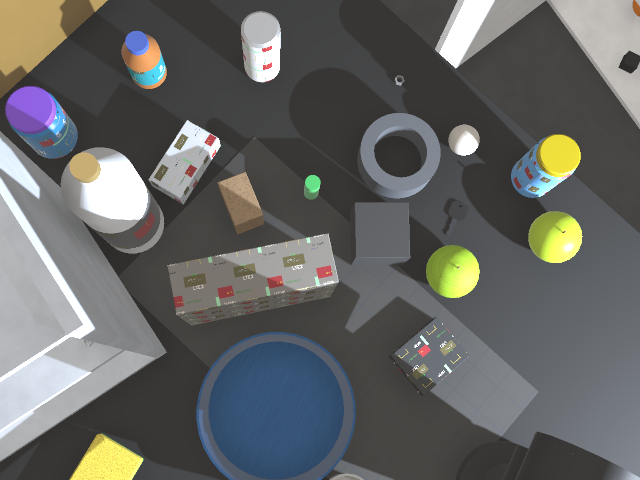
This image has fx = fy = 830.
Q1. depth of the spot at 566,260
No need to be exact.
A1. about 118 cm

Q2. Depth to the ball at 464,140, please. No need to be exact.
A2. about 119 cm

Q3. From the camera's viewpoint, is the spot at 105,297 closer in than the pot at 276,409? True or false?
A3. true

